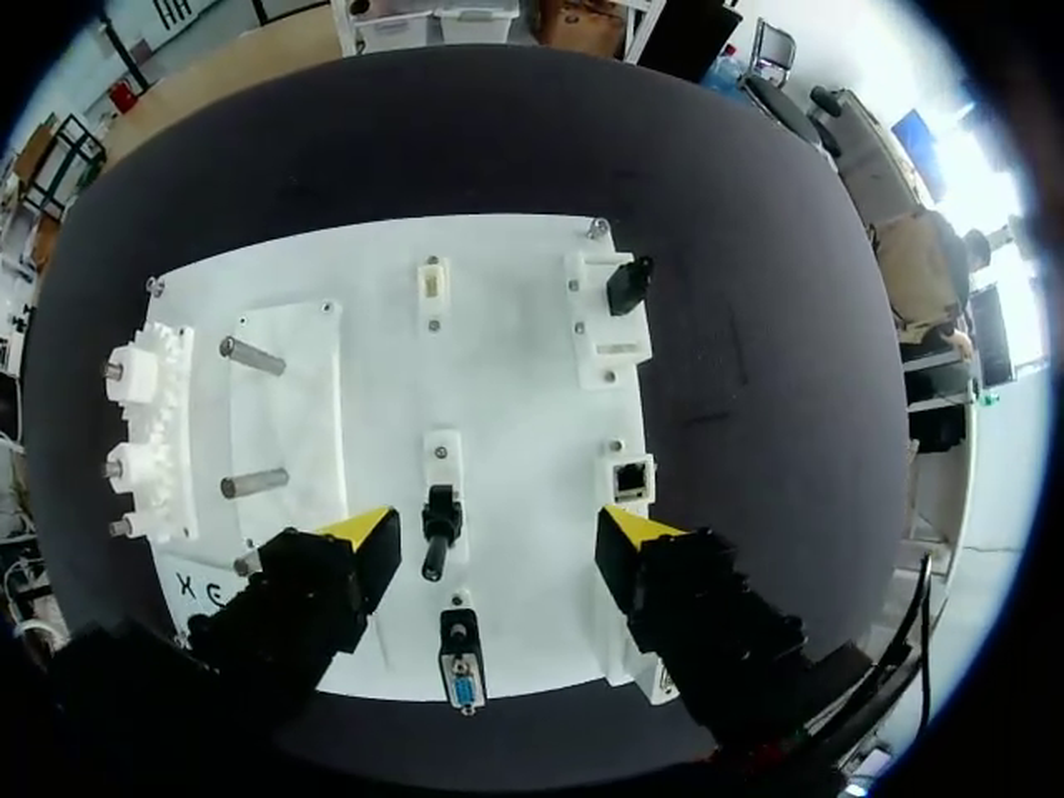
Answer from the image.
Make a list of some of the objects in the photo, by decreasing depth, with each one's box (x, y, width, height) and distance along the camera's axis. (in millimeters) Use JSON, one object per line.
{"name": "white assembly board", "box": [148, 214, 499, 488], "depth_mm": 140}
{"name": "metal peg", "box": [221, 467, 68, 32], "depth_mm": 100}
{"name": "metal peg", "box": [219, 336, 67, 40], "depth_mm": 96}

